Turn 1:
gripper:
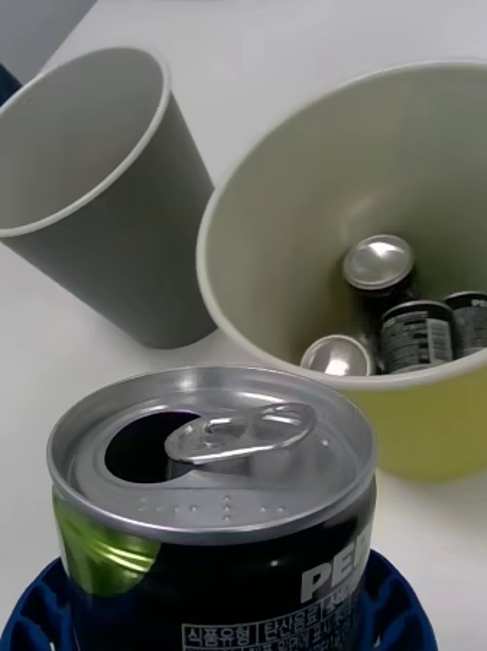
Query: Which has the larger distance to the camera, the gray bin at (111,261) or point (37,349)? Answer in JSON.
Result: {"answer": "point (37,349)"}
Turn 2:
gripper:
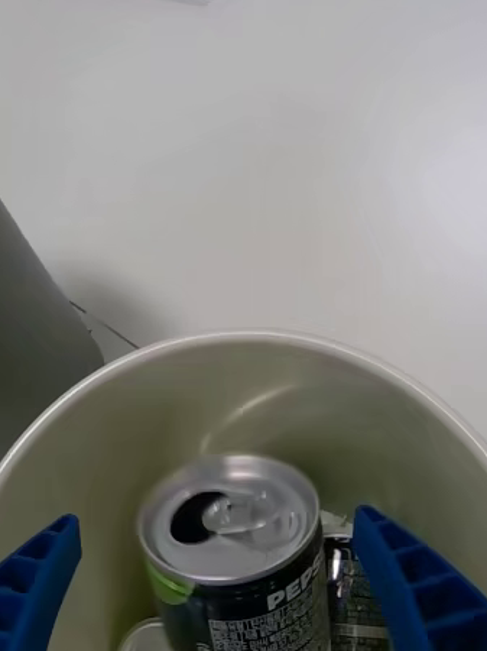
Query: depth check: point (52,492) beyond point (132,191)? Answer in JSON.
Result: {"answer": false}
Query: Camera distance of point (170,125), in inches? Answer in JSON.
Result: {"answer_in": 24.5}
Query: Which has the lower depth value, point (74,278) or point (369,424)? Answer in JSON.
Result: {"answer": "point (369,424)"}
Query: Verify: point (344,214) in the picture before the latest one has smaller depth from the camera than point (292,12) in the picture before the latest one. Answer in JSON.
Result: {"answer": true}
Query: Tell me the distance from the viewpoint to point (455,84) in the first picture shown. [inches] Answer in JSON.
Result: {"answer_in": 13.2}
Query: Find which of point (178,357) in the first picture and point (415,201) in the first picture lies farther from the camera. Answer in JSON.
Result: {"answer": "point (178,357) in the first picture"}
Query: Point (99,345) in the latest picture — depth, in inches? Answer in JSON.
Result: {"answer_in": 19.9}
